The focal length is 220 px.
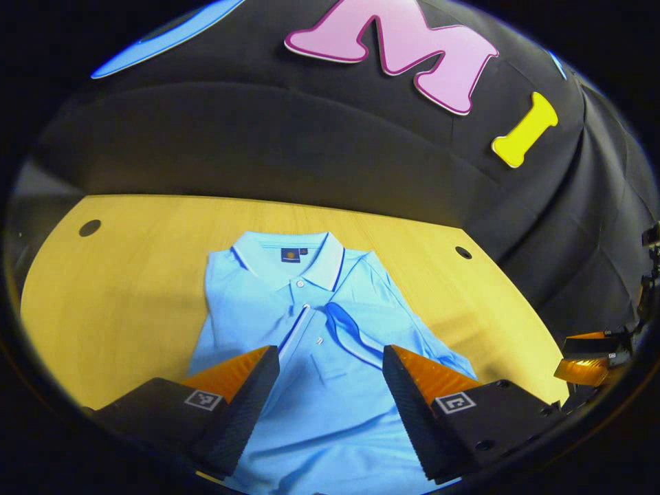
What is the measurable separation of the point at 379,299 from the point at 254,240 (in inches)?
8.23

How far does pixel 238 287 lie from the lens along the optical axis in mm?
247

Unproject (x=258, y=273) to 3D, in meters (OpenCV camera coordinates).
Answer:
(-0.096, 0.039, 0.283)

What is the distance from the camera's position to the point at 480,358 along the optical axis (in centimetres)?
21.7

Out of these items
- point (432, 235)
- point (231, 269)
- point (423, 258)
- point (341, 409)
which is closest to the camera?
point (341, 409)

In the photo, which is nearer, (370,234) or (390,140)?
(390,140)

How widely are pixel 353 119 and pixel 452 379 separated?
365 mm

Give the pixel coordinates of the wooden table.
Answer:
(122, 295)

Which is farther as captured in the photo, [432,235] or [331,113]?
[432,235]

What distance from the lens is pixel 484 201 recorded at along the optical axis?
1.579 ft

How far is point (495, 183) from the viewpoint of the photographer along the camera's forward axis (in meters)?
0.44

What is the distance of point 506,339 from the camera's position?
0.828ft

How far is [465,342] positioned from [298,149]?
16.50 inches

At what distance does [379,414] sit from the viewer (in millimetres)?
141

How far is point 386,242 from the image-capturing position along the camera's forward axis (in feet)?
1.28

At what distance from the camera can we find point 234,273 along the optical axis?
0.27 m

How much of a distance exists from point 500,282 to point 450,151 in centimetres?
35.4

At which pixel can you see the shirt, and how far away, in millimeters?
[315, 323], 222 millimeters

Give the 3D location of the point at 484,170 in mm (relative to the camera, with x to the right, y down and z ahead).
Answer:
(364, -212, 397)
